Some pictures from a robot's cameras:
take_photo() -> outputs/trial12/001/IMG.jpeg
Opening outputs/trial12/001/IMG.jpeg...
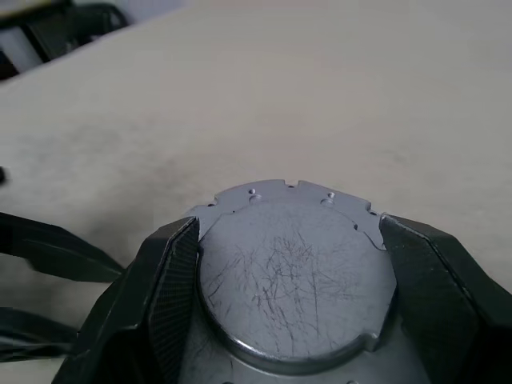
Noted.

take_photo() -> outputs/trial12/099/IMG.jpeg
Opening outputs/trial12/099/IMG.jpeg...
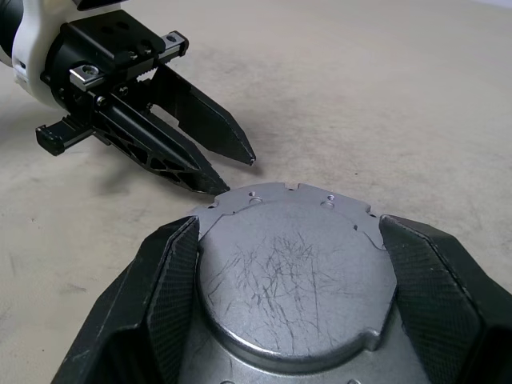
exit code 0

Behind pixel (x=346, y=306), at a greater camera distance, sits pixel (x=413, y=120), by 5.8 in.
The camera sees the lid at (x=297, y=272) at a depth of 3.5 in.
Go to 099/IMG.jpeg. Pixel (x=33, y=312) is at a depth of 4.7 in.
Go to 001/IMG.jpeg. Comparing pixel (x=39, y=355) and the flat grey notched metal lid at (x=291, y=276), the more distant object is pixel (x=39, y=355).
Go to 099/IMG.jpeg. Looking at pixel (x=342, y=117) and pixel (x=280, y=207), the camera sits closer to pixel (x=280, y=207).
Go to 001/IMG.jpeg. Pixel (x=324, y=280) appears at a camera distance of 3.4 in.
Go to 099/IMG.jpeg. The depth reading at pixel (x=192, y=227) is 3.7 in.
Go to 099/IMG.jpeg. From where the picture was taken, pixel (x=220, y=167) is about 7.1 in away.
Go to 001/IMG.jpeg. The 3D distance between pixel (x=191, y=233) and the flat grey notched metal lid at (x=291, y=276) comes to 1.2 in.
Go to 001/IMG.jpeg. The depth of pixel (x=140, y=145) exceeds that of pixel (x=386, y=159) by 3.0 in.
